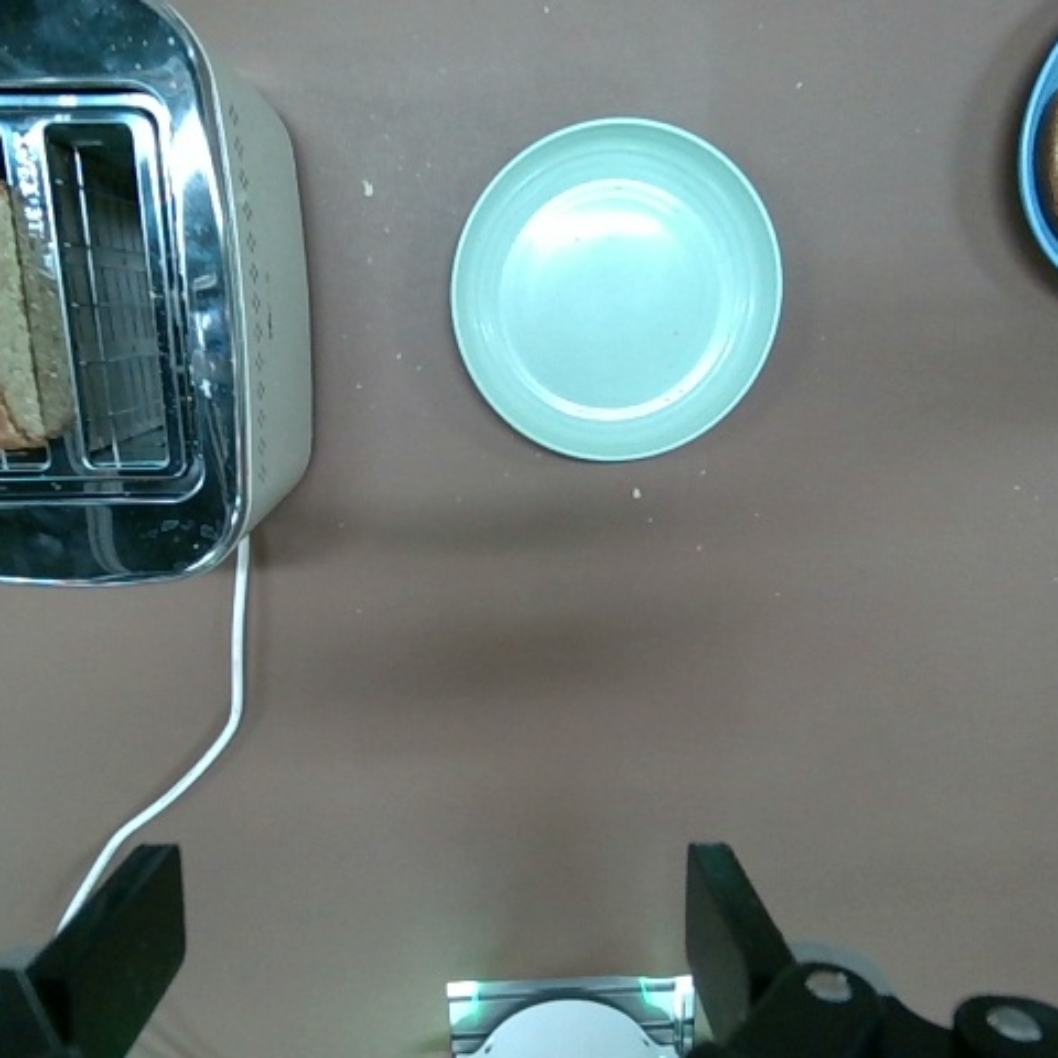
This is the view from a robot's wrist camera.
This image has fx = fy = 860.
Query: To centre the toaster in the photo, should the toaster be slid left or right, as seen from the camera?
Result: Right.
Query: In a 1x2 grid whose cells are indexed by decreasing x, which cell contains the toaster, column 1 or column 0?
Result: Column 1.
